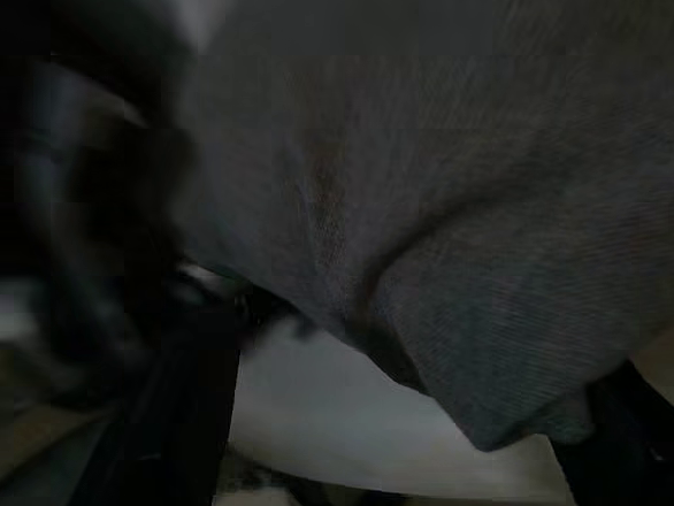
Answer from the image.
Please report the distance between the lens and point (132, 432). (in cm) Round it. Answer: 7cm
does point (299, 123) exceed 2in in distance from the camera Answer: yes
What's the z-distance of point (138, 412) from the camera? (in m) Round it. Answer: 0.07m
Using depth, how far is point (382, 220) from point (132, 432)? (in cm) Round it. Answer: 5cm
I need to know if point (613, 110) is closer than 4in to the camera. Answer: yes
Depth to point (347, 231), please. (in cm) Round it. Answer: 8cm
